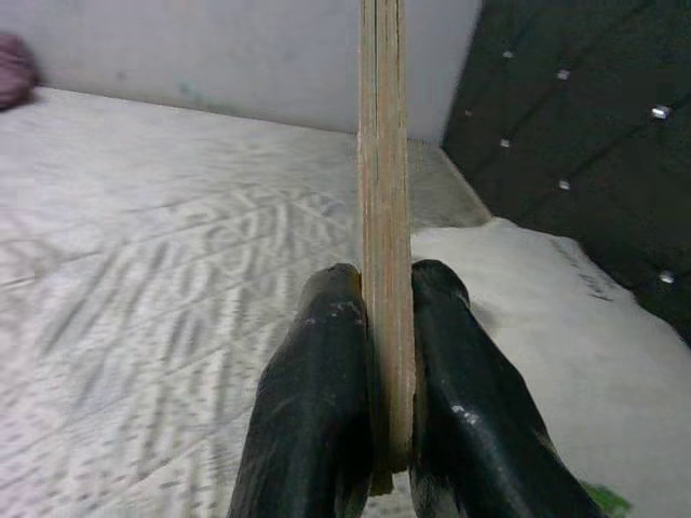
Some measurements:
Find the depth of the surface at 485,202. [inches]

Roughly 44.0 in.

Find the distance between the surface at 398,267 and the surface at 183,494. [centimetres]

I'd say 45.2 cm.

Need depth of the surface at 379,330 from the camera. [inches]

About 2.8 in.

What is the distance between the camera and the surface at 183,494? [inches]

I'd estimate 16.7 in.

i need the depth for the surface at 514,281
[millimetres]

Depth: 565 mm.

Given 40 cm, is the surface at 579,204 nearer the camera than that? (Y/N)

N

